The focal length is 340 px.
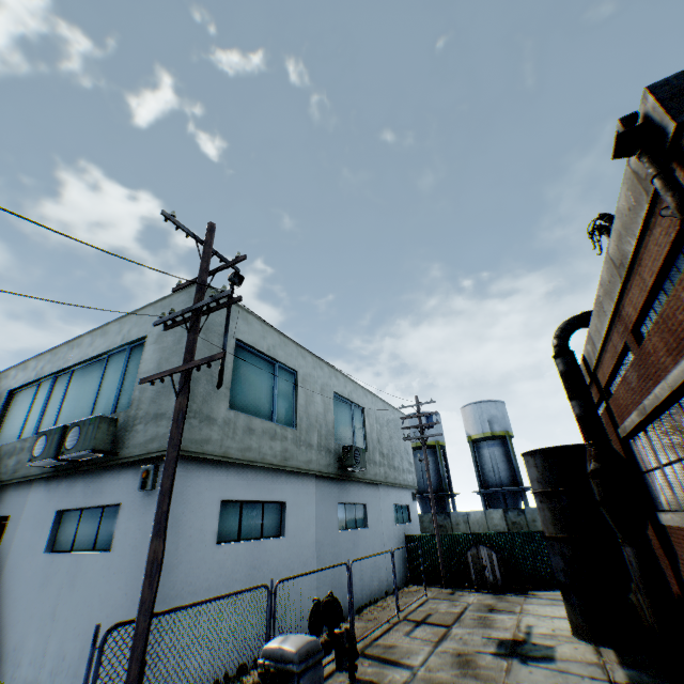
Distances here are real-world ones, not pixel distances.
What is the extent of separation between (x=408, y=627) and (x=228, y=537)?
7154mm

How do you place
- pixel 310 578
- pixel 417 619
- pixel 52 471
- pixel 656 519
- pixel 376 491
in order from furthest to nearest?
pixel 376 491 > pixel 417 619 > pixel 310 578 > pixel 52 471 > pixel 656 519

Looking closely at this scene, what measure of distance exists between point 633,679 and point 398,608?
7374 millimetres

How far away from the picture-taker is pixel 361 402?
18.9 metres

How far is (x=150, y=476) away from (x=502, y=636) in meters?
11.1

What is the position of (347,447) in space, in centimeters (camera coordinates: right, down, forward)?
(25, 456, 1482)

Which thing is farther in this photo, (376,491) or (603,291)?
(376,491)

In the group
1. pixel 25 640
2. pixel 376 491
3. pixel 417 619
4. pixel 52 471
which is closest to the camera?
pixel 25 640

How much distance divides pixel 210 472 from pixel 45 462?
15.2ft

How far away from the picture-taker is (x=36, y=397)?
13.2m

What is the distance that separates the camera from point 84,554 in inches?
332

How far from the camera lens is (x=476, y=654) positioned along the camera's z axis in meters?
8.98

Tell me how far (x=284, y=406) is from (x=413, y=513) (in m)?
14.3

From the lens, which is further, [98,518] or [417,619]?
[417,619]

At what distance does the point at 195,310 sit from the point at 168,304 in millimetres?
4324

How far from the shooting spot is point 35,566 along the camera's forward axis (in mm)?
9141

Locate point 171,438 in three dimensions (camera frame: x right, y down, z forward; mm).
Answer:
(-3006, 1706, 6031)

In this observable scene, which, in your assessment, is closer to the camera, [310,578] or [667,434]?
[667,434]

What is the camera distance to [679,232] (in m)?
3.89

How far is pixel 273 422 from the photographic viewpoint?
1194 centimetres

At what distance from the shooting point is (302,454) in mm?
12742

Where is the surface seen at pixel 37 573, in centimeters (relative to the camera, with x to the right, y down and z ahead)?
(-799, 608, 899)

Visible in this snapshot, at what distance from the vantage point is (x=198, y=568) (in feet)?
26.6
